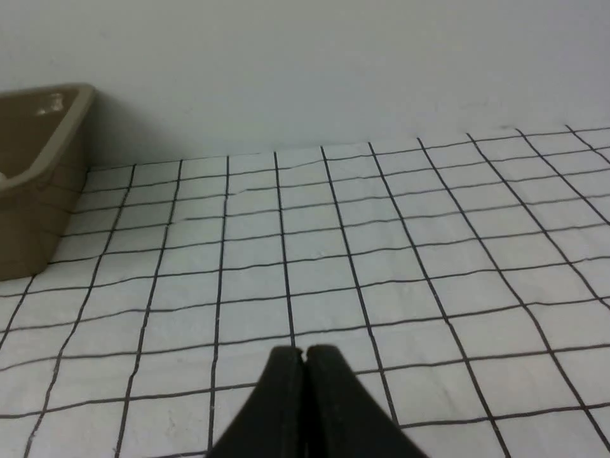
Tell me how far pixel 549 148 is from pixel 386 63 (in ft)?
0.554

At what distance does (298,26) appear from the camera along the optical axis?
52.8 cm

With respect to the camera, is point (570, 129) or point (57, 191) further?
point (570, 129)

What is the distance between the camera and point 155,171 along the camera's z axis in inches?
22.91

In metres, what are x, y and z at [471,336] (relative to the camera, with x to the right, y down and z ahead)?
(0.098, 0.063, 0.341)

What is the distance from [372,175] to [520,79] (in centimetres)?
17.3

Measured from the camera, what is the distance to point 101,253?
45.7 centimetres

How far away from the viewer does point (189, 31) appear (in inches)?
20.84

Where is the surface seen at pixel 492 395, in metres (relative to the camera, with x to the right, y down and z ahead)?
(0.097, 0.087, 0.303)

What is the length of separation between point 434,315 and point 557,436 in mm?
101

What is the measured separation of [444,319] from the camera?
1.168 ft

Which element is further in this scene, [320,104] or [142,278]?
[320,104]

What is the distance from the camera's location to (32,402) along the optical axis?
0.324 meters

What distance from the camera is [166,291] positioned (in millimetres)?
405

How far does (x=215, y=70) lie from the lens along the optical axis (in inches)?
21.63

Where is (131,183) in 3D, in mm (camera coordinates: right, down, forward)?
(-171, -45, 565)

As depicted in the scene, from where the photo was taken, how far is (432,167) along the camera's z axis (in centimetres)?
52.8

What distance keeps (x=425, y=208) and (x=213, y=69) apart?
0.795 feet

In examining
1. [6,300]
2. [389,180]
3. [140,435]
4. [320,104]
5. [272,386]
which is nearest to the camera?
[272,386]

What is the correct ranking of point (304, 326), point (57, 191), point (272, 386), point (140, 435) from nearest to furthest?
point (272, 386) → point (140, 435) → point (304, 326) → point (57, 191)

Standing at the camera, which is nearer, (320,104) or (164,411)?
(164,411)

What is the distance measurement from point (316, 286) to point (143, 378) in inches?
5.06

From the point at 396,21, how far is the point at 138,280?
12.68 inches
